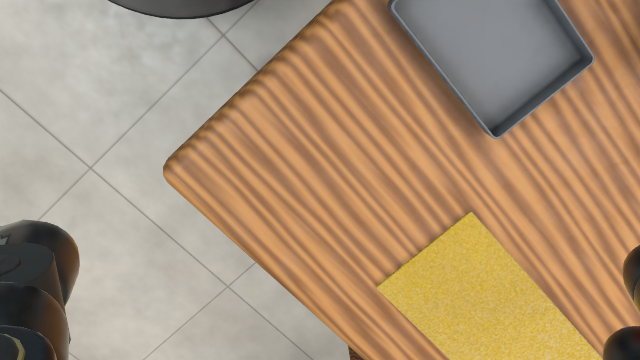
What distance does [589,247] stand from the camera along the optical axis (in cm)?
70.1

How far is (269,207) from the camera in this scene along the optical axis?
0.657 meters

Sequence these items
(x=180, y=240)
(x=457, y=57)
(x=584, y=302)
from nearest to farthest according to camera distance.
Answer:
(x=457, y=57), (x=584, y=302), (x=180, y=240)

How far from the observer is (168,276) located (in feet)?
4.958

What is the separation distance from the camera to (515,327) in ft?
2.402

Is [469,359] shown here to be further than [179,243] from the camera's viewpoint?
No

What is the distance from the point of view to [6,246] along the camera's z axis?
0.139m

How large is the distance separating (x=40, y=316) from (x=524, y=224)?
656 mm

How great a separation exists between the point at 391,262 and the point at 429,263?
4.9cm

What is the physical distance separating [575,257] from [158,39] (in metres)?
1.040

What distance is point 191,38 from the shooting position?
1293mm

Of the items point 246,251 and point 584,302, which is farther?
point 584,302

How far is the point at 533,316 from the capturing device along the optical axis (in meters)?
0.728

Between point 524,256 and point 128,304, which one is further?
point 128,304

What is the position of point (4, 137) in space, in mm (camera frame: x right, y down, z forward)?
(-807, -109, 1351)

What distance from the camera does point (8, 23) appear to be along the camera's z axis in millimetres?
1259

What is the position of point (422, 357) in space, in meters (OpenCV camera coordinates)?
(0.145, 0.251, 0.747)

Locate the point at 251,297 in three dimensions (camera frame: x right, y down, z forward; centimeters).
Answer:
(-20.1, 34.5, 154.9)

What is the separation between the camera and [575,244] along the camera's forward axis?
698 mm

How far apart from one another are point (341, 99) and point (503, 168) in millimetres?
222

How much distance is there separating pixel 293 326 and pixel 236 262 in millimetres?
273

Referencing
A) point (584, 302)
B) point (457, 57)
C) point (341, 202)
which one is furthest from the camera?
point (584, 302)

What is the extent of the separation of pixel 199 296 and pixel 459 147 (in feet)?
3.619
